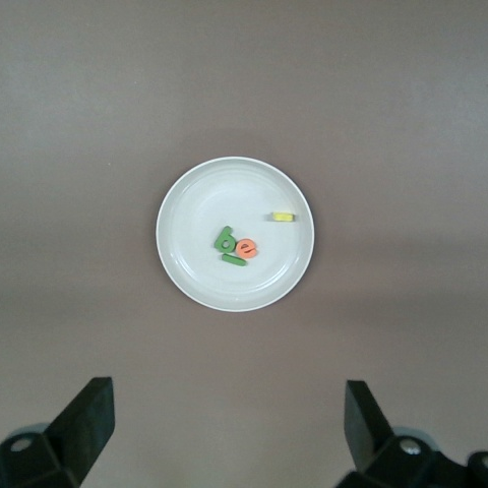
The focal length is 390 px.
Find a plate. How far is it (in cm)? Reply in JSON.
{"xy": [234, 192], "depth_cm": 49.8}
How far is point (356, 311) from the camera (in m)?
0.537
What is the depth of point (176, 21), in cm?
46.1
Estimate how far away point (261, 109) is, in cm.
48.2
